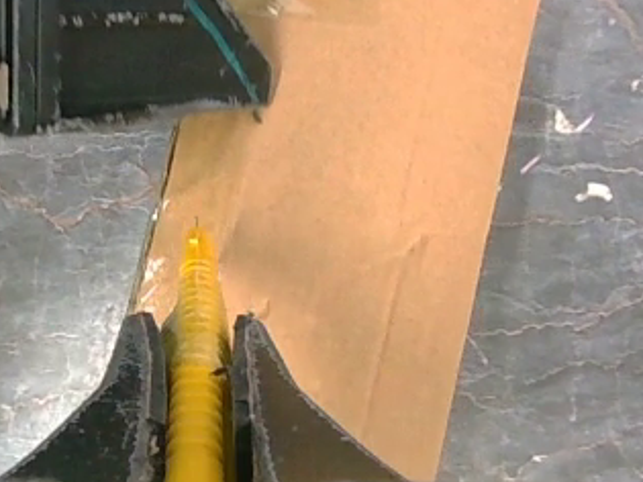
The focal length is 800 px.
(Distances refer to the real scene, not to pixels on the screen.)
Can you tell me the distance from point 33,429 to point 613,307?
0.20m

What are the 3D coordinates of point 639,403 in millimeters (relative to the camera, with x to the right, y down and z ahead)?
(99, 51, 265)

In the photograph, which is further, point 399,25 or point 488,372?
point 488,372

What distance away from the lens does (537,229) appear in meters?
0.27

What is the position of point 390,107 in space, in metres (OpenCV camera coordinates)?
(0.018, -0.037, 0.225)

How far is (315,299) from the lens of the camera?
23.3 centimetres

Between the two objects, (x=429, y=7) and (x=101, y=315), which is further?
(x=101, y=315)

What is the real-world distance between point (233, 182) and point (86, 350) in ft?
0.29

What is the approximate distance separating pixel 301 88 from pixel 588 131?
0.11 metres

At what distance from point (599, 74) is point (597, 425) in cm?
11.5

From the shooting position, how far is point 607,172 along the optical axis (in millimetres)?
274

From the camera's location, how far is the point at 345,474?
8.3 cm

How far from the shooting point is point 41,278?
27.5cm

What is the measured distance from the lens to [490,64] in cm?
22.1

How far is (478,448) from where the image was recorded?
0.27 metres

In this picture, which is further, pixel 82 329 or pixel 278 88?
pixel 82 329

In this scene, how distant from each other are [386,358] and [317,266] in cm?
3.3

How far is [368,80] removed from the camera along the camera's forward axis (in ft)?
0.74

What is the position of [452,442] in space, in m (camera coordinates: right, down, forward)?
(0.041, 0.065, 0.265)

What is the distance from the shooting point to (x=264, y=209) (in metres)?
0.23

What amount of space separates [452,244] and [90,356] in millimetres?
130
